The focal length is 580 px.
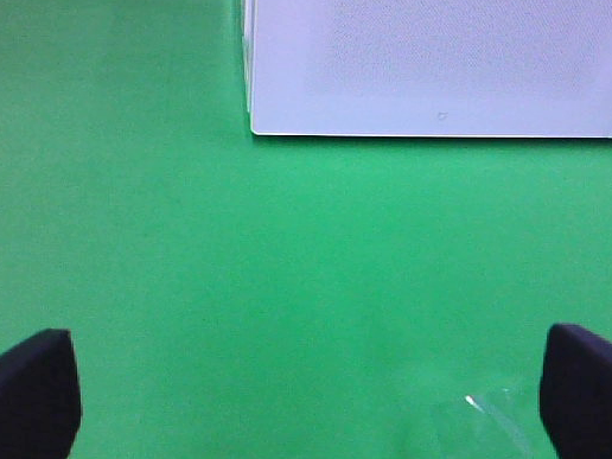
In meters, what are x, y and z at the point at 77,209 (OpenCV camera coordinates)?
(-0.184, -0.016, 0.477)

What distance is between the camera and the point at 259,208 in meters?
0.490

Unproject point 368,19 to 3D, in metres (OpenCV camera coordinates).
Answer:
(0.048, -0.162, 0.448)

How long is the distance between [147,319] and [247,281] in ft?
0.250

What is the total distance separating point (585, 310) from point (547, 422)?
1.211ft

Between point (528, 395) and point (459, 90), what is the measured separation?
260mm

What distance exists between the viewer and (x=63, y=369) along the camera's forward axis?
0.115 m

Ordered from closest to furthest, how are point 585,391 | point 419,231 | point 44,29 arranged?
1. point 585,391
2. point 419,231
3. point 44,29

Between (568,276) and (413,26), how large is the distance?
0.233 meters

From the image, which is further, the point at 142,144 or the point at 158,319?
the point at 142,144

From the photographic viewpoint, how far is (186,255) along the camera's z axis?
1.491 feet

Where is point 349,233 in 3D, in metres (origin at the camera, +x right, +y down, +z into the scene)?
(0.036, 0.003, 0.481)

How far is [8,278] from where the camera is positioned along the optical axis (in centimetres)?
43.2

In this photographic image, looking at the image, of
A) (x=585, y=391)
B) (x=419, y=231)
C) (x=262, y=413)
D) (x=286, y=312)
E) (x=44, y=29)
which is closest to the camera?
(x=585, y=391)

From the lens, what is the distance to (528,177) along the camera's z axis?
53.8 cm

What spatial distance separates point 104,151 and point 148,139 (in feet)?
0.129

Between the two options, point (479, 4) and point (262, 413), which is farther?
point (479, 4)

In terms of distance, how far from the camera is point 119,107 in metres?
0.561

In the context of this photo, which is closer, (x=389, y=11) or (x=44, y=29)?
(x=389, y=11)

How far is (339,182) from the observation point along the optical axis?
51.7cm

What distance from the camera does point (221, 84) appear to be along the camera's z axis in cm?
59.4

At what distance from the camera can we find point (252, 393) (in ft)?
1.271

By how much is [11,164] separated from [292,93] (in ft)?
0.808
